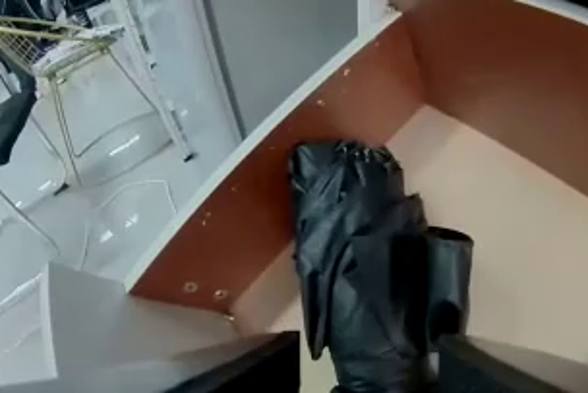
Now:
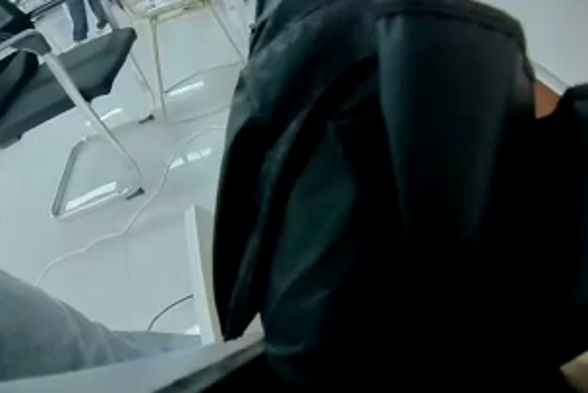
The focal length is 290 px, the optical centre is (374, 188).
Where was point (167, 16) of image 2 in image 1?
[66, 71]
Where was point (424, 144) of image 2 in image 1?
moved
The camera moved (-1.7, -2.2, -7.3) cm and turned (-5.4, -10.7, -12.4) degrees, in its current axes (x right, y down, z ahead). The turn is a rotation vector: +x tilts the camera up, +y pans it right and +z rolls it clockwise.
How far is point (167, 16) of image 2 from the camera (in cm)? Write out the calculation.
Match in image 1: (66, 71)
Lens distortion: too large to triangulate
Estimated depth ≈ 80.7 cm
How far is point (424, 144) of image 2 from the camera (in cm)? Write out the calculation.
Match in image 1: it moved, so can't triangulate
Estimated depth ≈ 5.8 cm
